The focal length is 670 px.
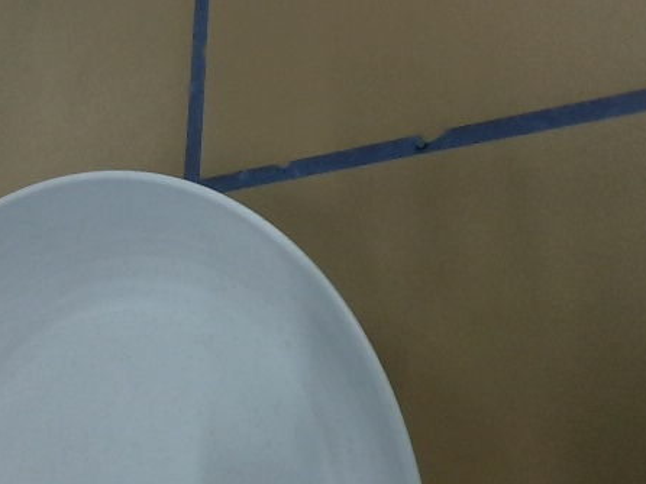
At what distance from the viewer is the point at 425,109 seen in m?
0.311

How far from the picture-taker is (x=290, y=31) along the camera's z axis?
363 mm

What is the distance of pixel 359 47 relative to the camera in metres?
0.338

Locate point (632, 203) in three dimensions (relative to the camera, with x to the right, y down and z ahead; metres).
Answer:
(0.122, -0.015, 0.257)

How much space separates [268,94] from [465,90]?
0.358 ft

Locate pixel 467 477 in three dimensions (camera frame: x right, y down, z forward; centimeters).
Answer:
(5.6, 9.1, 25.9)

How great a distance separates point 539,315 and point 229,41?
0.233 metres

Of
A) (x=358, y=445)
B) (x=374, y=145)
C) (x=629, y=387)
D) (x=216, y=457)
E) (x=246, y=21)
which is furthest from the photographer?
(x=246, y=21)

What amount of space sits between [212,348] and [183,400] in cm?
1.9

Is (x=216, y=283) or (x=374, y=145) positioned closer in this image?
(x=216, y=283)

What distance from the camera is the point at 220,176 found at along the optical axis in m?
0.356

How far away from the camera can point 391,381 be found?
28.2 centimetres

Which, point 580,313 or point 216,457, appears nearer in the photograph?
point 216,457

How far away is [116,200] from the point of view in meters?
0.213

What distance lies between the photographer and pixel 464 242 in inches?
11.23

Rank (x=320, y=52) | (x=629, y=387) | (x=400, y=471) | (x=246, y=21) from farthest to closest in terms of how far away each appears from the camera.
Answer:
(x=246, y=21)
(x=320, y=52)
(x=629, y=387)
(x=400, y=471)

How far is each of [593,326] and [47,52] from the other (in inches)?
15.09

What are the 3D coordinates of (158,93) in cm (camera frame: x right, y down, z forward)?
(-9.6, -8.7, 39.5)

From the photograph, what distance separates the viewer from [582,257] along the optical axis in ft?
0.857

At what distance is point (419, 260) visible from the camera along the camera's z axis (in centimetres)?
29.2

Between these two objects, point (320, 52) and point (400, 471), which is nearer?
point (400, 471)

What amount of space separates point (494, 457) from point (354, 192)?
5.21 inches

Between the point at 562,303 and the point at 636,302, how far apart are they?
27 mm
